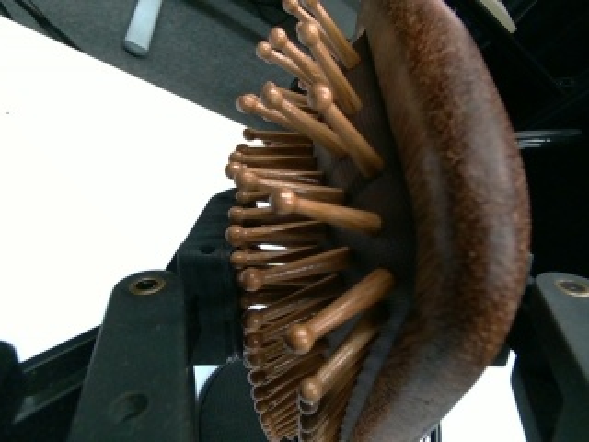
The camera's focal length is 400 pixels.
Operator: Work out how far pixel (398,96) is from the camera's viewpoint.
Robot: 2.6 inches
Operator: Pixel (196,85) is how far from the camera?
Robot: 52.6 inches
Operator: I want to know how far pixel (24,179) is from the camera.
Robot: 8.9 inches
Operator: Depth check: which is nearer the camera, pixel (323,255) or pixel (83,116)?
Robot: pixel (323,255)
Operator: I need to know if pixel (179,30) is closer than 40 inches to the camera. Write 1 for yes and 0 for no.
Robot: 0
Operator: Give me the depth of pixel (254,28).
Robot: 67.8 inches
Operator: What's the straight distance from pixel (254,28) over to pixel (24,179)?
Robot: 66.9 inches
